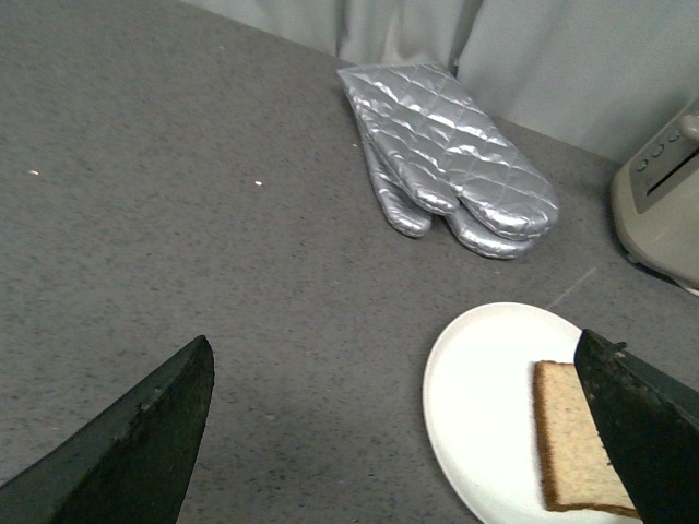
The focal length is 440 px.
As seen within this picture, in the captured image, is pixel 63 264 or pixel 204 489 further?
pixel 63 264

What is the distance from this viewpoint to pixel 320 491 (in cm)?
27.6

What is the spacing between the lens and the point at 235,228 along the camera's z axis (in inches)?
14.82

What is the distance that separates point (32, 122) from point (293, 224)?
0.255 metres

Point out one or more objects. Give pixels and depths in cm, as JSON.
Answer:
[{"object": "plate", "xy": [481, 394], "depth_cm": 33.8}]

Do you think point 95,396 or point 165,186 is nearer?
point 95,396

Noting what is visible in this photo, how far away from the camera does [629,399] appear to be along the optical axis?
0.082 meters

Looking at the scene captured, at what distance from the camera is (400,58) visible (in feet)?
1.824

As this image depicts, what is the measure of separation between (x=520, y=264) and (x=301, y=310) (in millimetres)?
229

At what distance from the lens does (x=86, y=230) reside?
1.121 ft

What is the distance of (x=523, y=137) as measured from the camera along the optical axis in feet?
1.853

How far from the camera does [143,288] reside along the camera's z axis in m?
0.325

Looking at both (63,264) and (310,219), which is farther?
(310,219)

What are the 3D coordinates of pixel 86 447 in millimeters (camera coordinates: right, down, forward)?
(-40, 27, 66)

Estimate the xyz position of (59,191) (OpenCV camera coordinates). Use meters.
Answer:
(-0.240, -0.063, 0.357)

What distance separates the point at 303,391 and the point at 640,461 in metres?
0.251

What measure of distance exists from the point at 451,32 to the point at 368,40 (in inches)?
4.18

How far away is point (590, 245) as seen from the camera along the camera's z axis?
474mm
